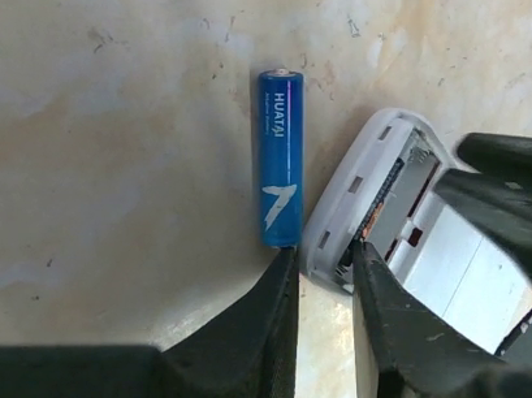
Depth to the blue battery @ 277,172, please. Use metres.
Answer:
0.13 metres, roughly.
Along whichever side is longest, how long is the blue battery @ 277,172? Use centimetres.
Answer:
4 centimetres.
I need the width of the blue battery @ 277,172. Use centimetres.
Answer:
It measures about 1 centimetre.
